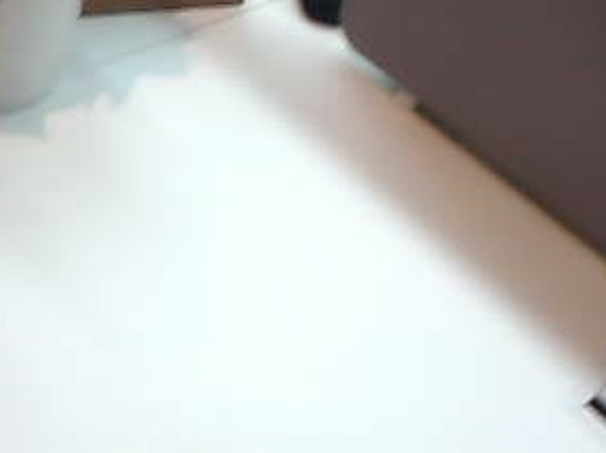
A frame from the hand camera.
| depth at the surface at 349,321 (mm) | 764 |
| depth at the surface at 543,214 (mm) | 884 |
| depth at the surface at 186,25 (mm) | 983 |
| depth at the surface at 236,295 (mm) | 763 |
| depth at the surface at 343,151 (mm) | 895 |
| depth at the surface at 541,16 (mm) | 783 |
